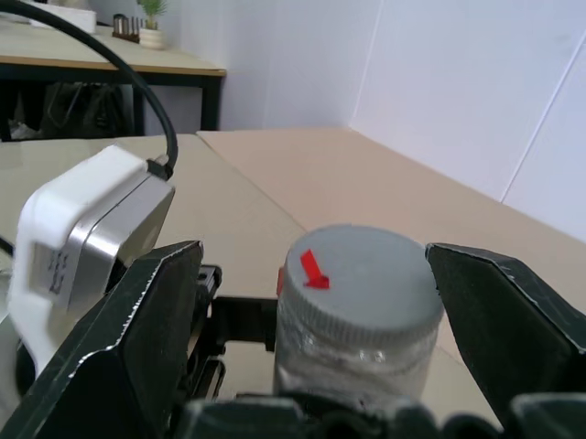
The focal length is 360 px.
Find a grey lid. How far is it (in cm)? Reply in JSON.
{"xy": [381, 301], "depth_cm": 9.0}
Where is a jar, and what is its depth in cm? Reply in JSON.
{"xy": [357, 337], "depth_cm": 8.7}
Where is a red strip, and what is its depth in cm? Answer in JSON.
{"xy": [318, 281], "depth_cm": 9.6}
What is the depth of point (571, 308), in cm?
6.4
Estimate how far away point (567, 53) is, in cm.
62.3
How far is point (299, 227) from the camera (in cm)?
48.7
